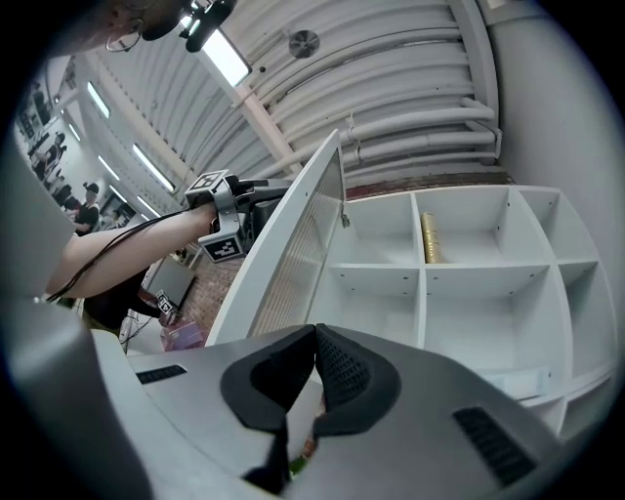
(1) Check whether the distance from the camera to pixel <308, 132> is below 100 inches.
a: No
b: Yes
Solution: b
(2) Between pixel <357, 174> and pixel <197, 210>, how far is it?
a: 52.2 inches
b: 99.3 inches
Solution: a
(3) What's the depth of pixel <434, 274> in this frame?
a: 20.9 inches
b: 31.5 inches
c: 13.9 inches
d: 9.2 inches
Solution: c
